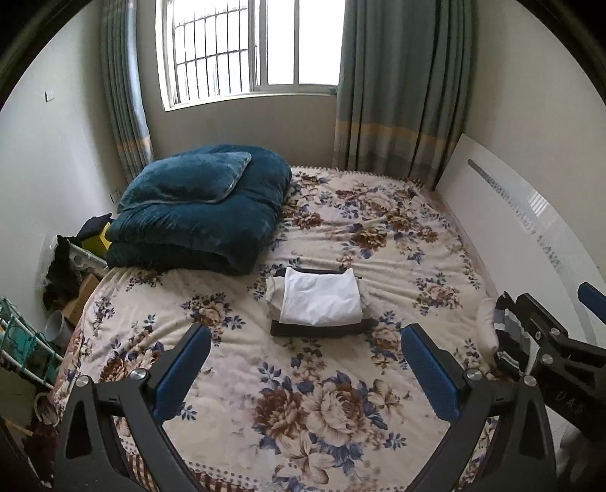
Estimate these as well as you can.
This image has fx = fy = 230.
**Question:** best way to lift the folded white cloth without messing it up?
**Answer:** support it from underneath, keep it level

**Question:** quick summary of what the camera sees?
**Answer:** A bedroom with a flower-patterned bed, a folded teal quilt, a small stack of folded cloth in the middle and gripper jaws in the foreground.

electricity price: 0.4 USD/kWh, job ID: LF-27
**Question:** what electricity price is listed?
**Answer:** The electricity price is 0.4 USD/kWh.

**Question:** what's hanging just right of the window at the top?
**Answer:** a grey-green curtain

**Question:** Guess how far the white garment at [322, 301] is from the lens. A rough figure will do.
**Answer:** 738 mm.

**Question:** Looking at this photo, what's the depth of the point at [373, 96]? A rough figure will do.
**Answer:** 1246 mm.

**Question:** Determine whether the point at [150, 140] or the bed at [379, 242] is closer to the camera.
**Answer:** The bed at [379, 242].

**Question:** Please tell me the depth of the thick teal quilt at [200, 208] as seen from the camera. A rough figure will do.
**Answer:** 854 mm.

